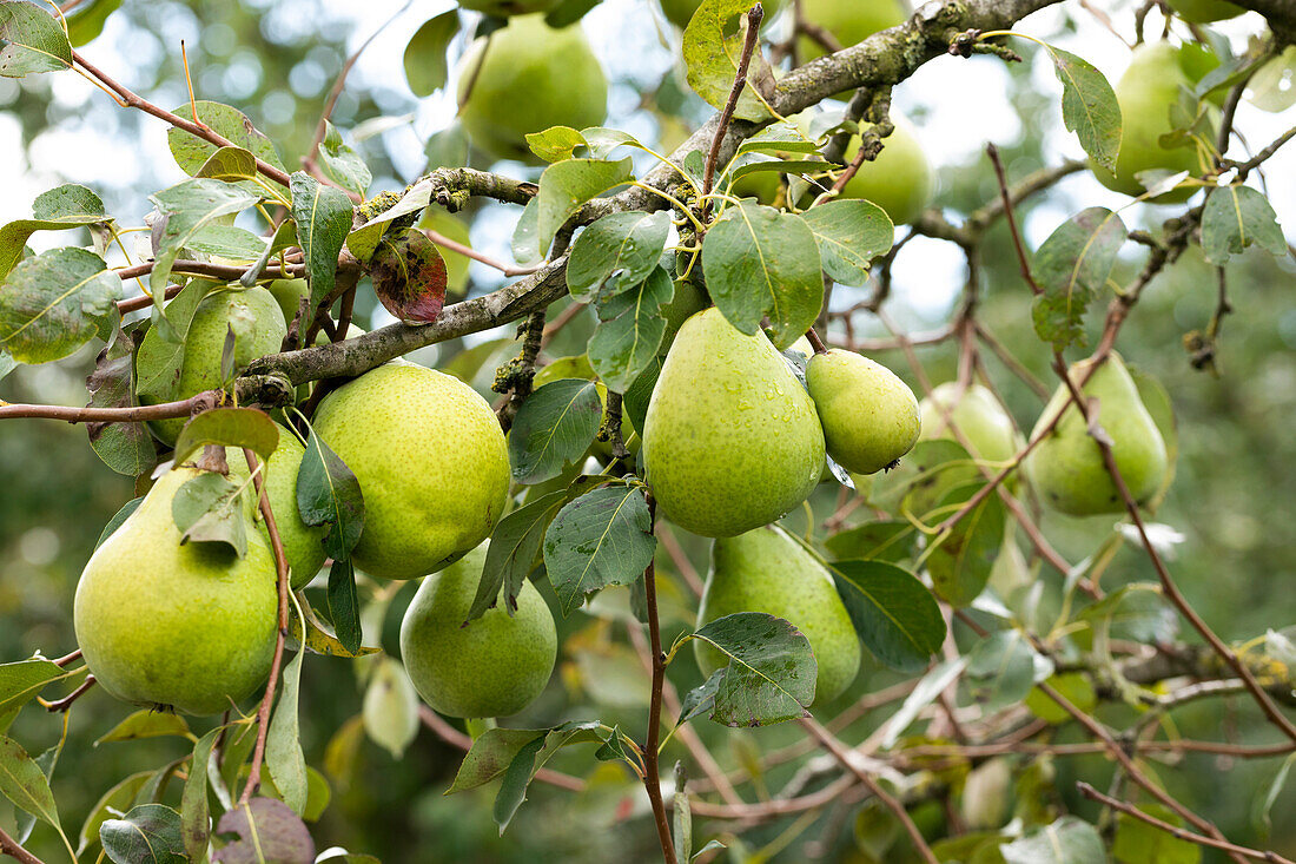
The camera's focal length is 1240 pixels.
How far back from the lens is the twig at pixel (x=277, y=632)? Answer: It's 46.8 centimetres away.
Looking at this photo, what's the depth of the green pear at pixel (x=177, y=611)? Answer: Depth: 43.6 centimetres.
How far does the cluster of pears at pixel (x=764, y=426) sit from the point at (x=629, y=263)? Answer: Best guess: 8.1 centimetres.
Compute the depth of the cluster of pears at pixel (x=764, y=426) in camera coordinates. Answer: Somewhere near 47.4 centimetres.
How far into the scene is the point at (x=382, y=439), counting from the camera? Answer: About 50.0 centimetres from the camera.
